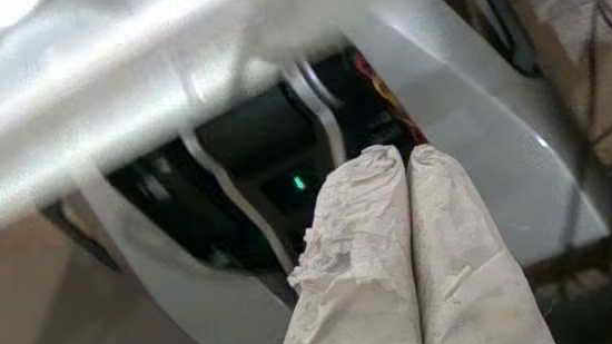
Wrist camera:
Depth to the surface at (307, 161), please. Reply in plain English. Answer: As far as I can tell, the surface at (307, 161) is 80.2 centimetres from the camera.
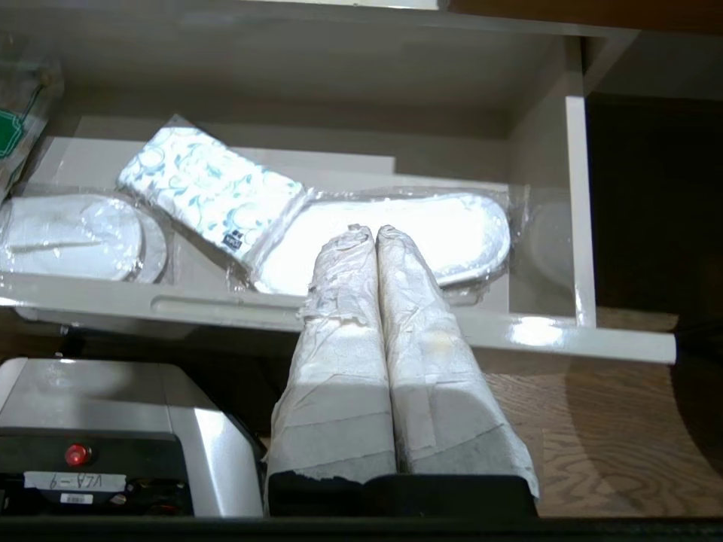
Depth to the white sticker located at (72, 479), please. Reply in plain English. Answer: As far as I can tell, the white sticker located at (72, 479) is 58.1 centimetres from the camera.
